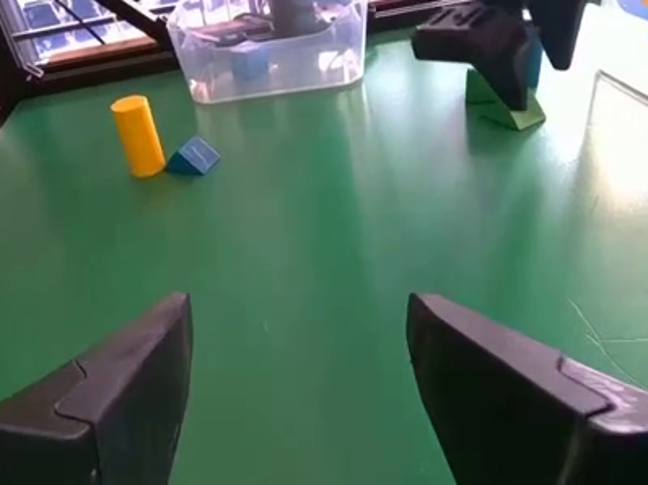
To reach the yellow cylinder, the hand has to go left.
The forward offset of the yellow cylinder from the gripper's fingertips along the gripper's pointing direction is 32.8 centimetres.
